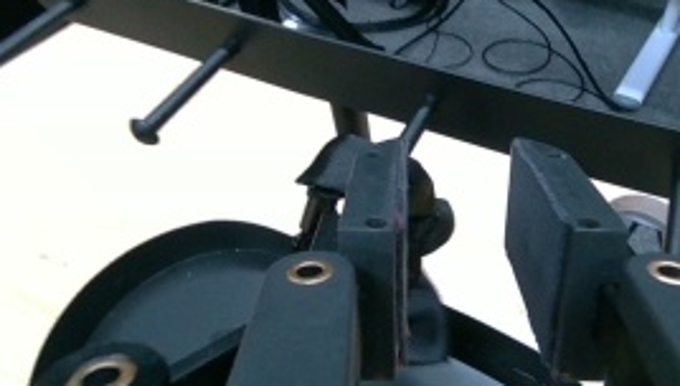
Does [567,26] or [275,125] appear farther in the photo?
[567,26]

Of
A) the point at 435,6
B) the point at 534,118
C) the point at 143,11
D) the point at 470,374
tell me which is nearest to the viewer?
the point at 534,118

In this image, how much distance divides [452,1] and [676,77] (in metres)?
0.676

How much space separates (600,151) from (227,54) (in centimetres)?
11.0

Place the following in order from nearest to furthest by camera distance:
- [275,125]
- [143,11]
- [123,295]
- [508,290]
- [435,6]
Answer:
[143,11] < [508,290] < [123,295] < [275,125] < [435,6]

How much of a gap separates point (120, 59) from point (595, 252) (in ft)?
1.679

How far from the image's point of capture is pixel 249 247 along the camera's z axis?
346 mm

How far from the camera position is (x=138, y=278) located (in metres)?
0.343

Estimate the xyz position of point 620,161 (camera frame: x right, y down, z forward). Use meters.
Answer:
(0.071, -0.008, 0.131)

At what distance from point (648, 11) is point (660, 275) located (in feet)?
5.701

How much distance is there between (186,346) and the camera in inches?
12.44

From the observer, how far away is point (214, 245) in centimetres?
34.8

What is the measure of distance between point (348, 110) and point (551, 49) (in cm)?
141.9

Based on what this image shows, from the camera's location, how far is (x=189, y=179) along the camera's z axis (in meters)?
0.403

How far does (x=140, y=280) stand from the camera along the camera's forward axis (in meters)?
0.345

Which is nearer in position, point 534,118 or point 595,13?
point 534,118

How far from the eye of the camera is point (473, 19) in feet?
5.103

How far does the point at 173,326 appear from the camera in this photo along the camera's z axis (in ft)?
1.070

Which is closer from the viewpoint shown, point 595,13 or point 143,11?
point 143,11

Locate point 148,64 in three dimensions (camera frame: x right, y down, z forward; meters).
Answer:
(-0.166, -0.113, 0.503)

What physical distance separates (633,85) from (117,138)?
1200 millimetres

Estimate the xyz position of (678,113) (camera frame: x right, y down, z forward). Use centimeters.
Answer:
(81.2, -19.1, 122.2)

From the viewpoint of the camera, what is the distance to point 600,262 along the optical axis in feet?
0.237
